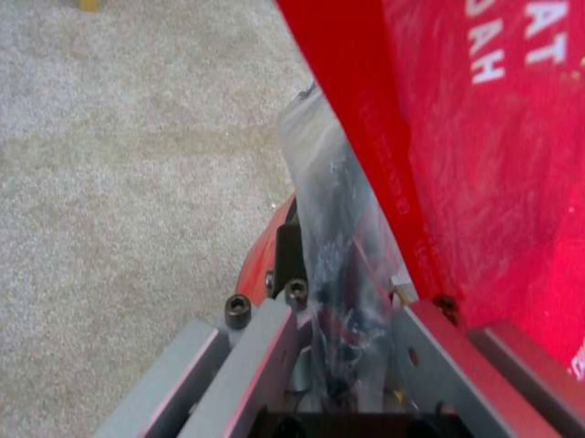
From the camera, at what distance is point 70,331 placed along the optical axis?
0.32 metres

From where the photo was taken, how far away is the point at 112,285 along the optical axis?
355 mm

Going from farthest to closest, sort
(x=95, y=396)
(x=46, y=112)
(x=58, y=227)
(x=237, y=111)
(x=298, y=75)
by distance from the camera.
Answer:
(x=298, y=75) → (x=237, y=111) → (x=46, y=112) → (x=58, y=227) → (x=95, y=396)

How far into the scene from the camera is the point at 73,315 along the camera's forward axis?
0.33m

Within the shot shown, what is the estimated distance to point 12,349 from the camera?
0.985ft

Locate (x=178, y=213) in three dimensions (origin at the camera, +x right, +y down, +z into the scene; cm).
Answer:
(-16.5, -0.7, 42.9)

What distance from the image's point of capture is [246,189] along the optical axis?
49.3 centimetres

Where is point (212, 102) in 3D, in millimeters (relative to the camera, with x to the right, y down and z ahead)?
(-148, -165, 554)

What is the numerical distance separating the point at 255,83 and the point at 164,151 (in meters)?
0.24

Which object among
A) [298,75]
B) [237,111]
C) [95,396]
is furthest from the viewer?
[298,75]

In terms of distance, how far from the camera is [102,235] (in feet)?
1.24

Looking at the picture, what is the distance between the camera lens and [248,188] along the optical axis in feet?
1.63

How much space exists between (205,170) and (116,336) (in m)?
0.23

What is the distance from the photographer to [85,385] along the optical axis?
30.3 centimetres

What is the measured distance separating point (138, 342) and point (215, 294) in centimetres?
10.0

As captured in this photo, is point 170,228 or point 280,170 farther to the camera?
point 280,170

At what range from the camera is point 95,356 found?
317mm

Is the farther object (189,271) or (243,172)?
(243,172)

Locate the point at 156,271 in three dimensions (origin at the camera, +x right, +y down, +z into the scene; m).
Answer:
(-0.175, 0.050, 0.381)

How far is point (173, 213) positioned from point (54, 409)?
0.696ft

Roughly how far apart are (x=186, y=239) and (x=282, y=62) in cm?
42.9

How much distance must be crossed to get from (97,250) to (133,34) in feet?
1.16

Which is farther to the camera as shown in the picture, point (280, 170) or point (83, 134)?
point (280, 170)
